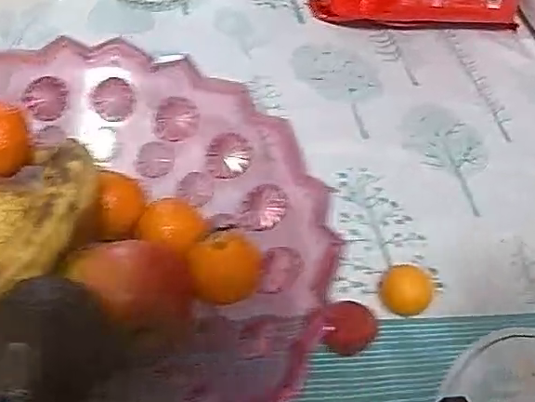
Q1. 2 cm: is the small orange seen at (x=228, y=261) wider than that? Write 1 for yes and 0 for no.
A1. 1

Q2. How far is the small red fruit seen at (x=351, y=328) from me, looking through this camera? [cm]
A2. 32.5 cm.

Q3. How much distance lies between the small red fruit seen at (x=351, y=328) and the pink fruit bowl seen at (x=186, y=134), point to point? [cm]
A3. I'd say 15.9 cm.

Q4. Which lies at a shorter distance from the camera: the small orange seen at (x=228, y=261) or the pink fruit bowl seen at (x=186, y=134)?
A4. The closer one is the small orange.

